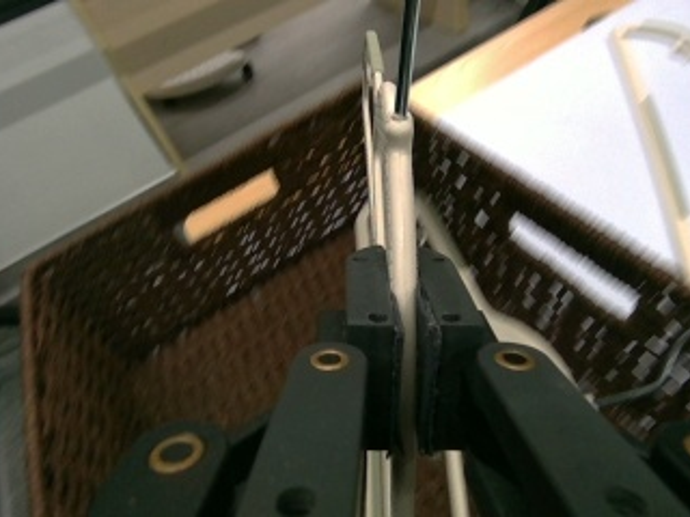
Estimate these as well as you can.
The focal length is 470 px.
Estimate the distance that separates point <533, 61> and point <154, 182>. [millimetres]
1233
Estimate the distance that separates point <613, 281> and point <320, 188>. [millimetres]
221
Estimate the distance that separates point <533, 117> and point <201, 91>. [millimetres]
1719
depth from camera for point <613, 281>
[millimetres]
216
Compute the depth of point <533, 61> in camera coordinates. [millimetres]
507
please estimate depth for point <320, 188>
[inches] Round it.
15
